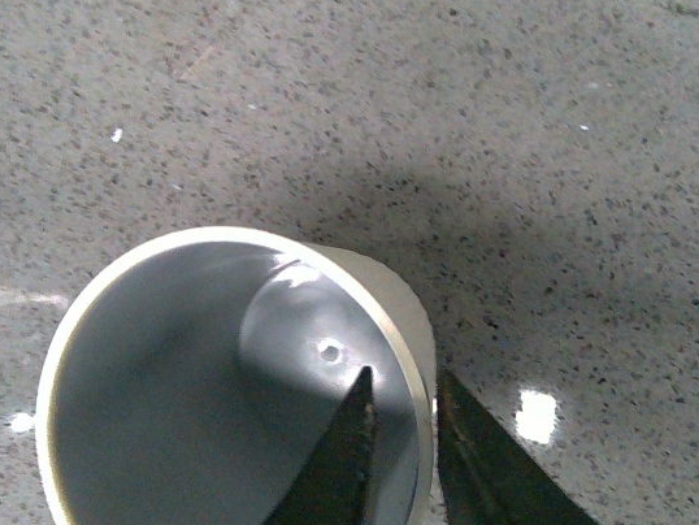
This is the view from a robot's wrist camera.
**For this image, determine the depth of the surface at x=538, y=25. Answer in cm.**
17.6 centimetres.

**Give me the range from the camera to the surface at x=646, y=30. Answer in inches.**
6.7 inches.

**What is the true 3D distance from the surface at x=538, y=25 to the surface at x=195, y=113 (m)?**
0.130 metres.

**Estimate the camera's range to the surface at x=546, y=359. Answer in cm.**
17.7 centimetres.

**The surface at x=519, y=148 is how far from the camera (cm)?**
17.8 centimetres.

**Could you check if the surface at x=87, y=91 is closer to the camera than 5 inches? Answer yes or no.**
No.

